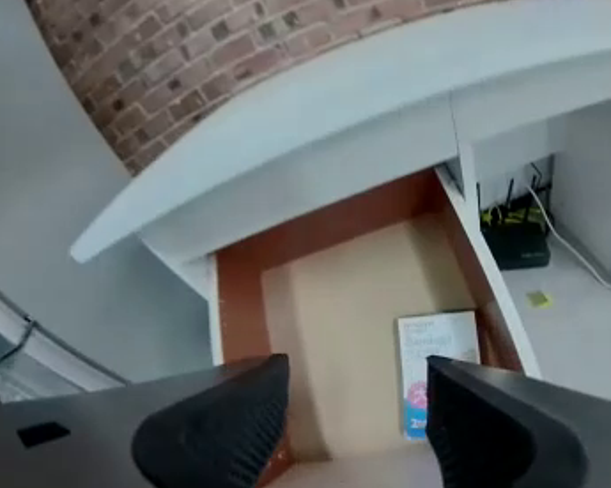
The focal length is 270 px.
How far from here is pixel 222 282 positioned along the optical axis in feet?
1.13

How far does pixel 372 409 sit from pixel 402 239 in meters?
0.22

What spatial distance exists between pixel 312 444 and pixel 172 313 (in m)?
0.56

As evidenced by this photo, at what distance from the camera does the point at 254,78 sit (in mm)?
610

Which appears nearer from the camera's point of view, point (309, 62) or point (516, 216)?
point (309, 62)

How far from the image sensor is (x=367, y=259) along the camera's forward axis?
0.36 metres

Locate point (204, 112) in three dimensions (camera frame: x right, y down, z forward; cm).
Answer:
(-28.3, -34.9, 66.7)

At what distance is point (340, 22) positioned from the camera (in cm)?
51.1

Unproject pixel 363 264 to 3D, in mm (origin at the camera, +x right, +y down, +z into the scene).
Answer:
(79, 29, 357)

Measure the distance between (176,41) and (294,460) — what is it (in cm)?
87.1

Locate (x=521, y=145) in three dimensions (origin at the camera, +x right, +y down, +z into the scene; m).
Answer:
(0.632, -0.287, 0.595)

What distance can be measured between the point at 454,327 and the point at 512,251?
0.65 meters

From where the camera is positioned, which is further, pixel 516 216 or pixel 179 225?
pixel 516 216

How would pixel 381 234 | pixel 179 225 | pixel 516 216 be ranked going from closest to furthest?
pixel 179 225
pixel 381 234
pixel 516 216

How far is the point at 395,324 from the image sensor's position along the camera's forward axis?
31.3cm

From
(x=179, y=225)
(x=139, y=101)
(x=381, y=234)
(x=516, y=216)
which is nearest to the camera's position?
(x=179, y=225)

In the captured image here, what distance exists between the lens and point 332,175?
22.3cm

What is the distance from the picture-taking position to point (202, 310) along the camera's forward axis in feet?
2.73

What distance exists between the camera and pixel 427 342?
0.28 m

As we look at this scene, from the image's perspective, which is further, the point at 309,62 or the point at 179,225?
the point at 309,62

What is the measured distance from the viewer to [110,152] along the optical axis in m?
0.65

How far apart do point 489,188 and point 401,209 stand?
642 mm

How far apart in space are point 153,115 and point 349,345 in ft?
2.51
